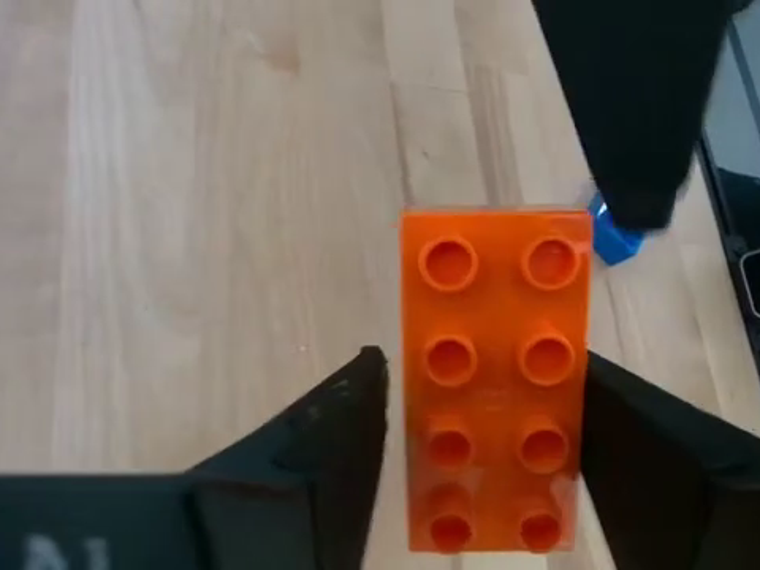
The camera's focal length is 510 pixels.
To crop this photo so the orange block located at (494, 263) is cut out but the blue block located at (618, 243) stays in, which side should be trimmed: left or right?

left

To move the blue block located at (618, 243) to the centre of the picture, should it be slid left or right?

left

